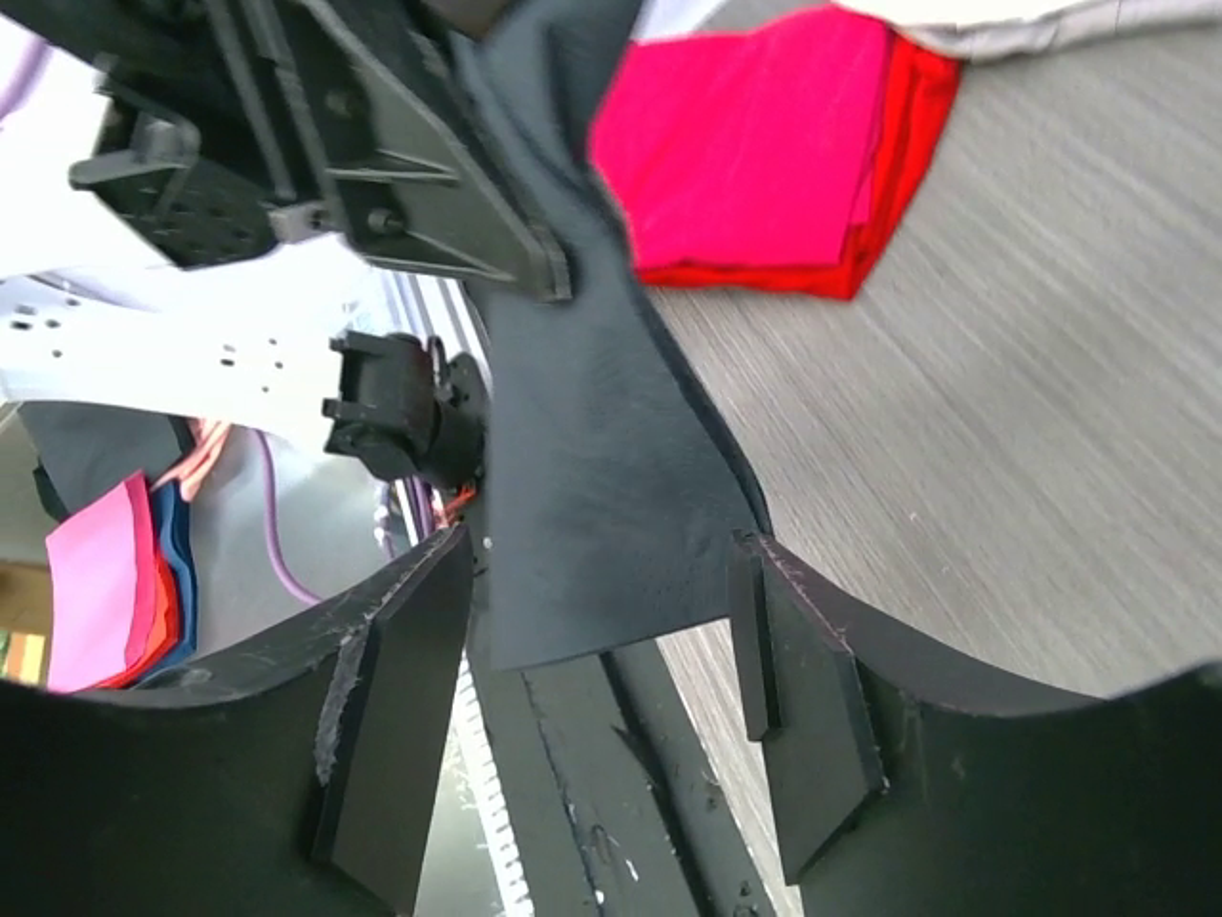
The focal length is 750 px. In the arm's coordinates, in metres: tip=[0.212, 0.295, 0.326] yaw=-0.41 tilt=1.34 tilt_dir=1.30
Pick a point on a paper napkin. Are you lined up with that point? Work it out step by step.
Paper napkin: at (592, 480)
Going straight down, the gripper lands at: (665, 581)
Offset right in the picture ≈ -0.009 m
Offset up in the picture ≈ 0.020 m
Picture right, in the arm's axes = (cos(yaw), sin(yaw)) = (cos(-0.41), sin(-0.41)) = (0.917, -0.399)
Picture up, in the arm's axes = (-sin(yaw), cos(yaw)) = (0.399, 0.917)
Move = offset right × picture right + offset up × picture up = -0.009 × (0.917, -0.399) + 0.020 × (0.399, 0.917) = (0.000, 0.022) m
New position = tip + move = (0.212, 0.295) + (0.000, 0.022) = (0.212, 0.317) m
Distance to move = √(0.000² + 0.022²) = 0.022 m
Lined up (within 0.02 m)? 0.022 ≥ 0.02, so no
